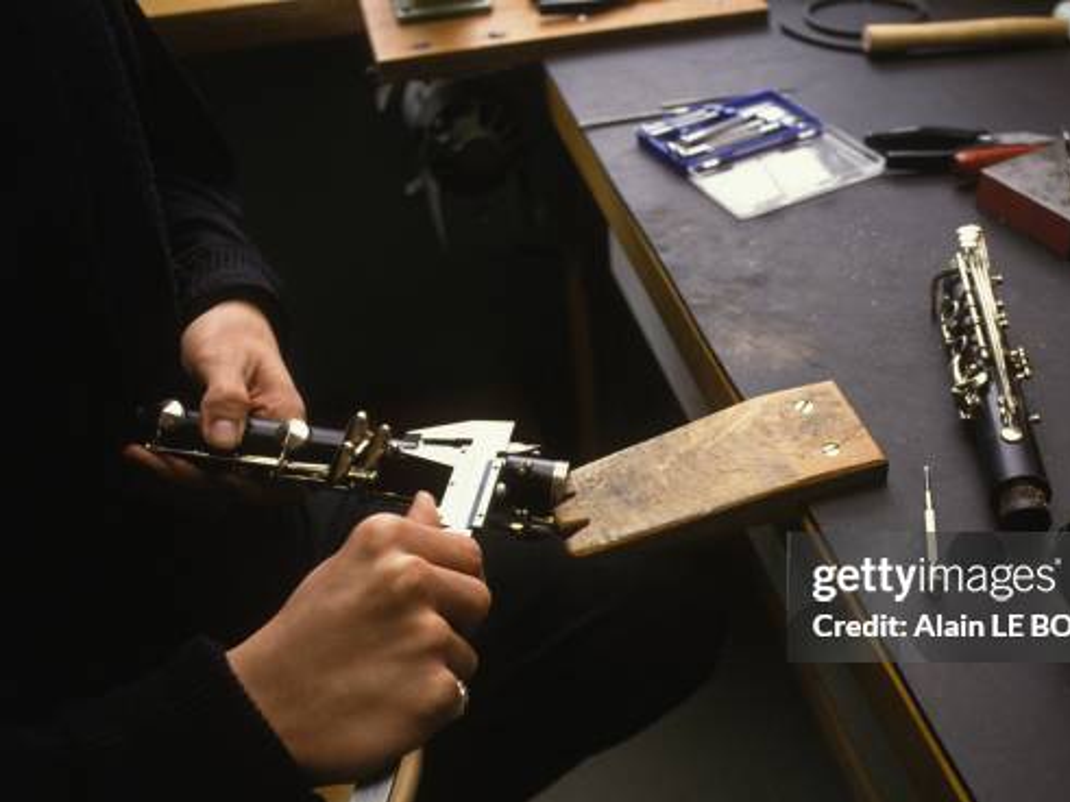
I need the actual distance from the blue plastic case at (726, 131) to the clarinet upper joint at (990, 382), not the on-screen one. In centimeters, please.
35.5 cm

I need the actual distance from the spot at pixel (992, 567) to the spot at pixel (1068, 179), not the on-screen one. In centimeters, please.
33.5 cm

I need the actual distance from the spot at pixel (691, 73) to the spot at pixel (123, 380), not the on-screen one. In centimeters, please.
53.7 cm

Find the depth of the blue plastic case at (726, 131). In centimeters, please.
95.1 cm

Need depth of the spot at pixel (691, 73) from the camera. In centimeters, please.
105.9 cm

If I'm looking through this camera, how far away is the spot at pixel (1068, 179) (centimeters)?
83.6 cm

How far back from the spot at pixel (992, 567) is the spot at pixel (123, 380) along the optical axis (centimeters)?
11.8 cm

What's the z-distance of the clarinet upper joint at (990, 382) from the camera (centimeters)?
68.6 cm

